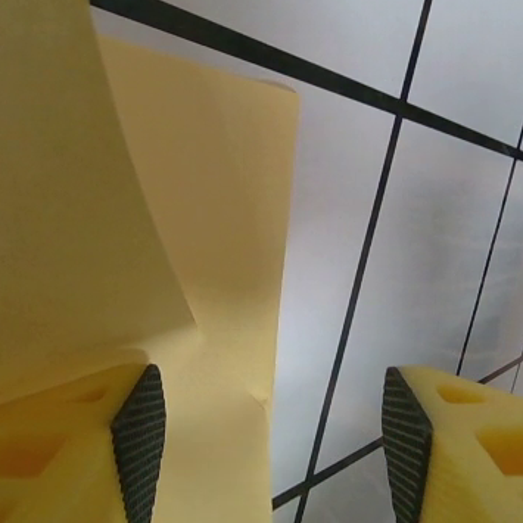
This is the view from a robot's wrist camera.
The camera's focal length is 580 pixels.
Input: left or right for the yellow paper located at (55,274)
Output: left
